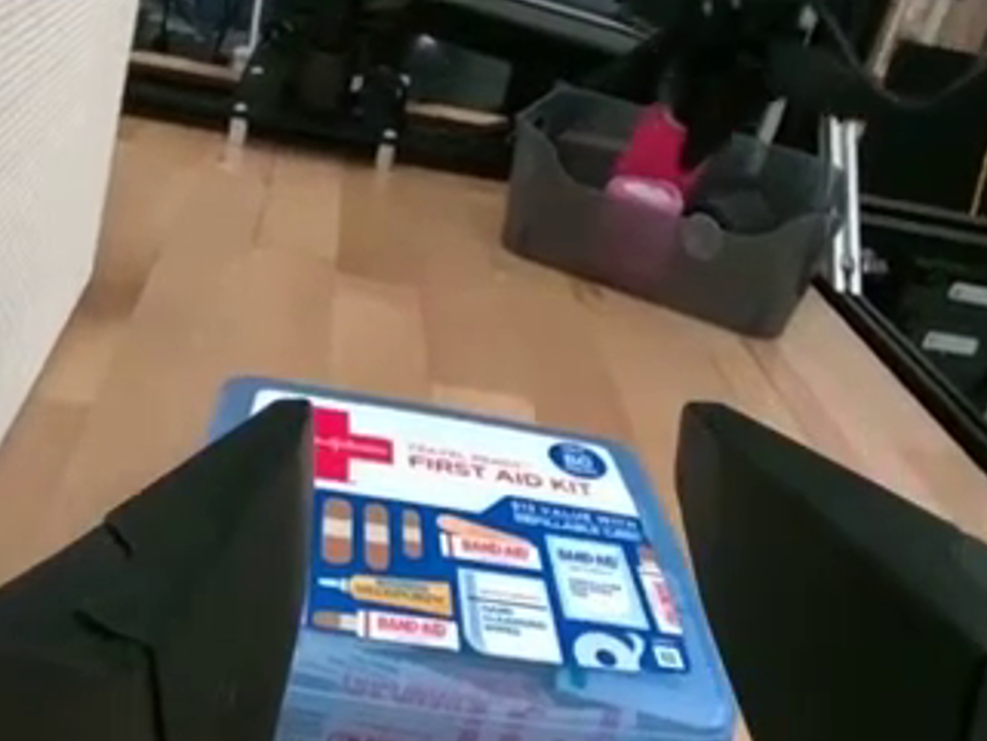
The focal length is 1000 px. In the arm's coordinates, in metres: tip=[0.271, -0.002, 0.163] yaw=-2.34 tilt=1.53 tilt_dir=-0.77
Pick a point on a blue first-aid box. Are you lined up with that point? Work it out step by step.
Blue first-aid box: pixel (505, 662)
Where the gripper would land if it went straight down: below the image
Gap right in the image ≈ 0.044 m
Gap up in the image ≈ 0.115 m
Image right, in the arm's axes = (cos(yaw), sin(yaw)) = (cos(-2.34), sin(-2.34)) = (-0.696, -0.718)
Image up, in the arm's axes = (-sin(yaw), cos(yaw)) = (0.718, -0.696)
Move = gap right × image right + gap up × image up = 0.044 × (-0.696, -0.718) + 0.115 × (0.718, -0.696) = (0.052, -0.112) m
New position = tip + move = (0.271, -0.002) + (0.052, -0.112) = (0.323, -0.114) m
Distance to move = √(0.052² + (-0.112)²) = 0.123 m
Lined up (within 0.02 m)? 0.123 ≥ 0.02, so no
